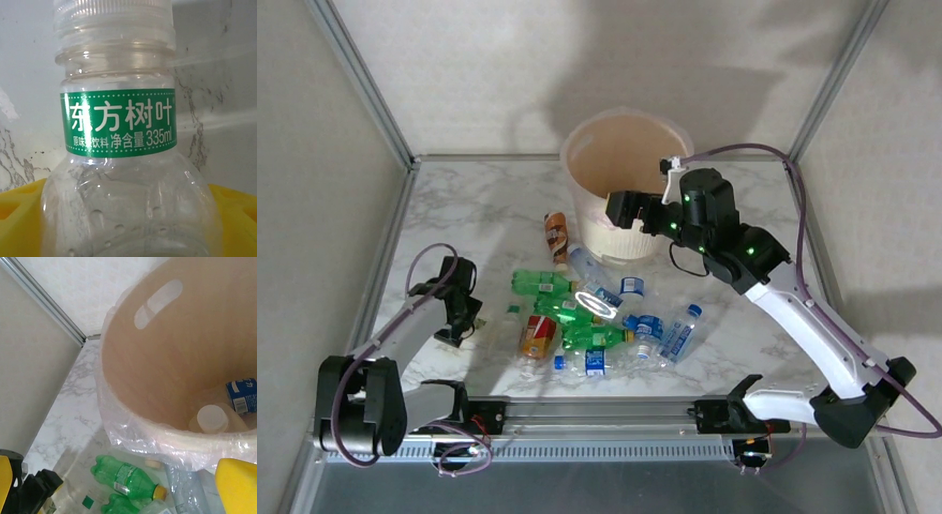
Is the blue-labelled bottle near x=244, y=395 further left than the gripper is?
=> No
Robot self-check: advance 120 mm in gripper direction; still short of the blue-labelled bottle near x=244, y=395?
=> Yes
